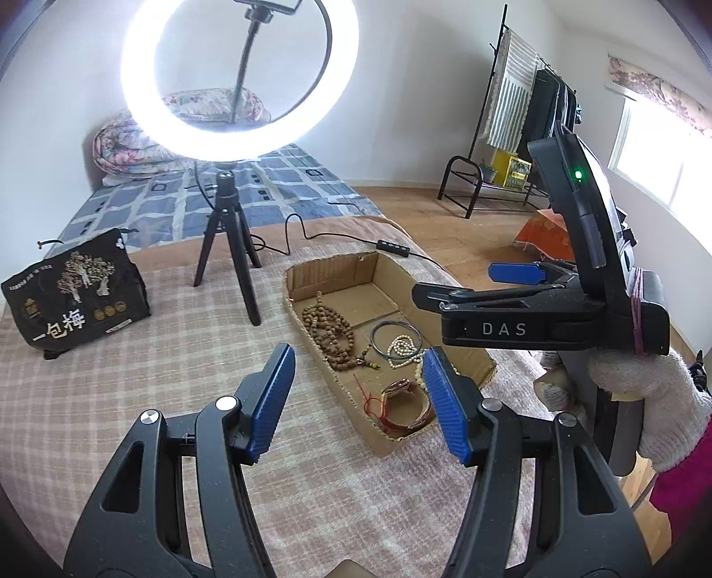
[INFO] nearest pick (pixel (462, 75), pixel (393, 362)): Pixel (393, 362)
[INFO] pixel (417, 122) depth: 1.73 m
[INFO] depth of pixel (378, 494): 0.21 m
[INFO] distance from camera to pixel (399, 86): 1.49 m
[INFO] pixel (399, 86) to pixel (410, 158) dist: 0.58 m
[INFO] measured depth of pixel (334, 477): 0.22 m
